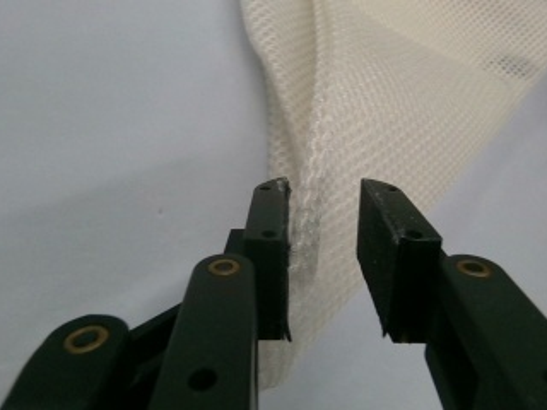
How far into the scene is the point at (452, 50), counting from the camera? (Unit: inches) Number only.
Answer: 9.0
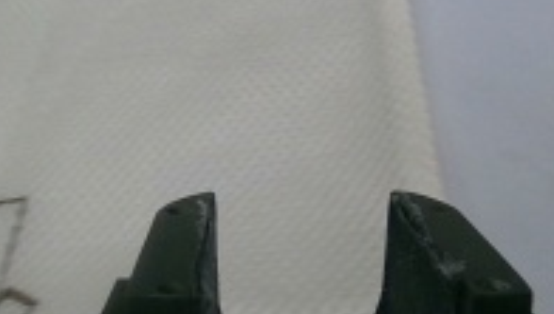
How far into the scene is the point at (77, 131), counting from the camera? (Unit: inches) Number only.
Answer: 8.7
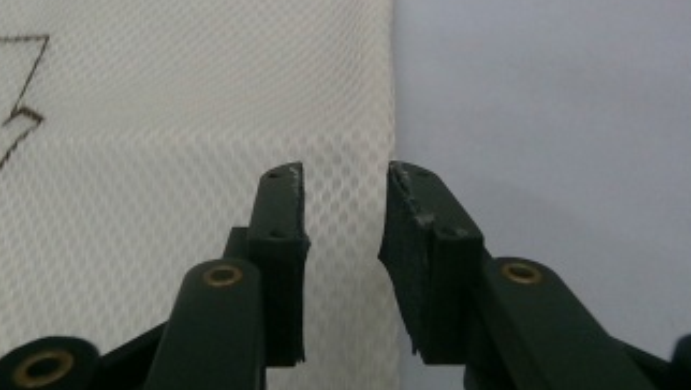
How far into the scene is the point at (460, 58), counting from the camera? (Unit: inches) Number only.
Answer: 6.8
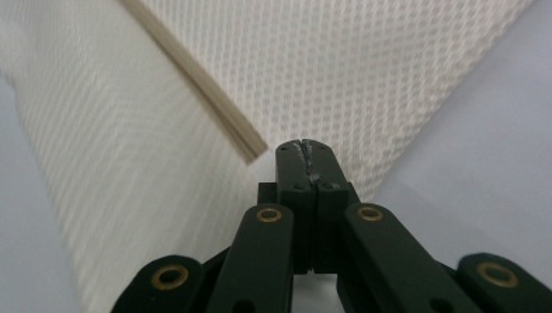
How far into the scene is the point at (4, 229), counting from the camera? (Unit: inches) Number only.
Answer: 5.1
